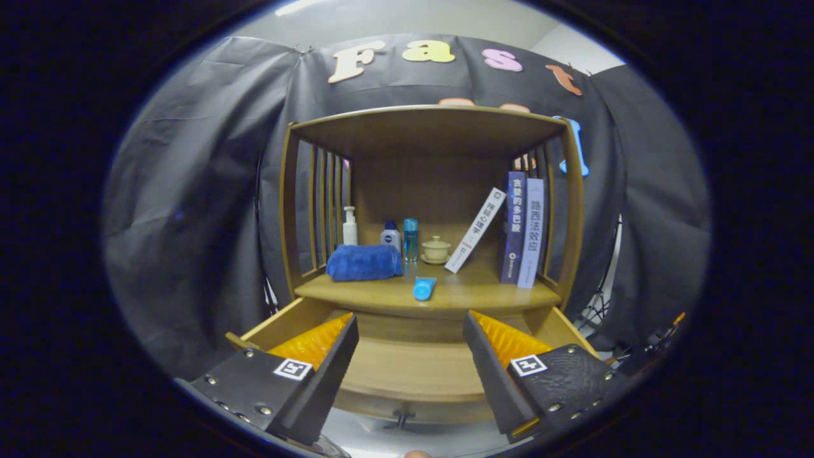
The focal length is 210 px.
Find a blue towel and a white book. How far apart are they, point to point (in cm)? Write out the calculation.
Blue towel: at (357, 263), depth ≈ 42.8 cm
White book: at (496, 198), depth ≈ 43.9 cm
Gap across the image ≈ 34.8 cm
Depth gap = 43.9 - 42.8 = 1.1 cm
Straight-line distance = √(gap across the image² + depth gap²) = √(34.8² + 1.1²) = 34.8 cm
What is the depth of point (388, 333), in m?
0.387
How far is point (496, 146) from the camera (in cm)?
46.6
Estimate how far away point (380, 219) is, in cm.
66.8
